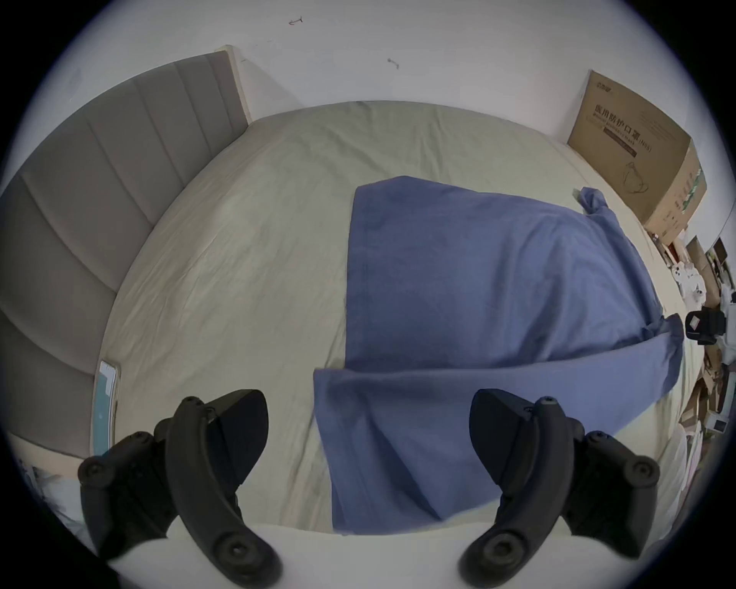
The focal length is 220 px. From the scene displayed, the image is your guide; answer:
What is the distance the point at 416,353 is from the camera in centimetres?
16.9

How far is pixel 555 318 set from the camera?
0.580 feet

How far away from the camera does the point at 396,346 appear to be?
172 mm

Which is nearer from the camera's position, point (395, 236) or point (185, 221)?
point (395, 236)

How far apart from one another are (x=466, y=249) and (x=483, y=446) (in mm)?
198

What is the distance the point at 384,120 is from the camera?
0.450 meters

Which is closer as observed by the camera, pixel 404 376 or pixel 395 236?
pixel 404 376

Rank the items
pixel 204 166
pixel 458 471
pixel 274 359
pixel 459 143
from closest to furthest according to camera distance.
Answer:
1. pixel 458 471
2. pixel 274 359
3. pixel 459 143
4. pixel 204 166

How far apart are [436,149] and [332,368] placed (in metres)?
0.418

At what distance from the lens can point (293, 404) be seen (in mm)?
151

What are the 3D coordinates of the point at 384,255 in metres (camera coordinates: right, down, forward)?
(0.017, -0.040, 0.218)

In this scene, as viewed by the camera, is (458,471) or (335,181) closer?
(458,471)

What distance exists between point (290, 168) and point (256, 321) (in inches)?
11.13

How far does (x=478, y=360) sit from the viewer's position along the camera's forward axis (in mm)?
164

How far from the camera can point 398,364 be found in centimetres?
16.5

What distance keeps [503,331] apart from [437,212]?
162 millimetres

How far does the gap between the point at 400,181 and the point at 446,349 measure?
0.785ft

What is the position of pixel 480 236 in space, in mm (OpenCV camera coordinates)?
(134, -71, 231)

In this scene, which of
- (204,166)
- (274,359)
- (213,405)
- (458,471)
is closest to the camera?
(213,405)

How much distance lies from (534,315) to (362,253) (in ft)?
0.625

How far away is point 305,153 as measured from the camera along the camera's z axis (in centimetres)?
35.1

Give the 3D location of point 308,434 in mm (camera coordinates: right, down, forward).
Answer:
(-45, 105, 139)

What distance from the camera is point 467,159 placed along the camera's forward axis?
0.331m
